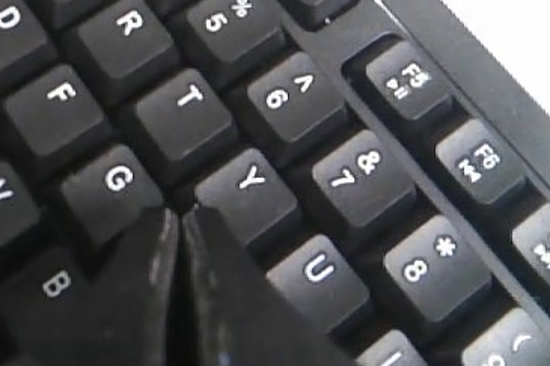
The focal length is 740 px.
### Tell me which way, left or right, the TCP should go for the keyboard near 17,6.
Left.

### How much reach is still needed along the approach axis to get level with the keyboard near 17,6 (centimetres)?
3.8 centimetres.

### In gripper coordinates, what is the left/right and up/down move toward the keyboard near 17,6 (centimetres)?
3.0 centimetres to the left; 4.0 centimetres up.

